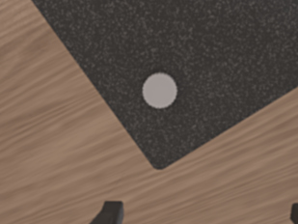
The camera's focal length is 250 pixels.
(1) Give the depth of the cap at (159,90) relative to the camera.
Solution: 20.4 cm.
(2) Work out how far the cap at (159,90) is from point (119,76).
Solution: 4.2 cm.
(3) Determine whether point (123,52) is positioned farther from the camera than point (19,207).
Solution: No.
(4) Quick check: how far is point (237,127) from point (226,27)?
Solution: 8.8 cm.
